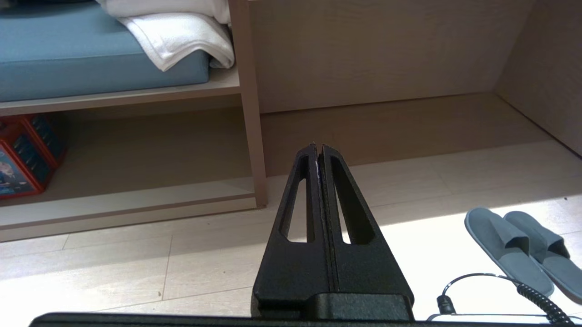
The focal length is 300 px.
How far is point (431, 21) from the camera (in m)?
1.17
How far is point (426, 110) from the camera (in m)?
1.33
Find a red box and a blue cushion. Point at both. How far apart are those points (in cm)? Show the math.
Red box: at (27, 170), depth ≈ 84.9 cm
Blue cushion: at (71, 53), depth ≈ 59.8 cm
Offset in the image plane ≈ 39.9 cm
Depth offset = 84.9 - 59.8 = 25.1 cm
Distance = sqrt(offset in the image plane^2 + depth offset^2) = sqrt(39.9^2 + 25.1^2) = 47.1 cm
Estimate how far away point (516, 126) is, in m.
1.25
